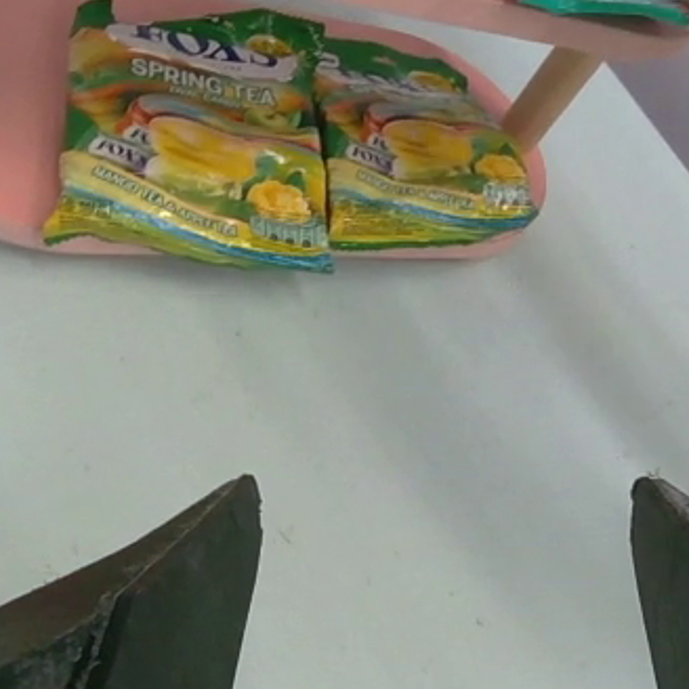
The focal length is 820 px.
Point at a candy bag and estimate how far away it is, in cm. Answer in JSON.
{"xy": [190, 141], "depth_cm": 39.3}
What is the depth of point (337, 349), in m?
0.45
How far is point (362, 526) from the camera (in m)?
0.41
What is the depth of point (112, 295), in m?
0.40
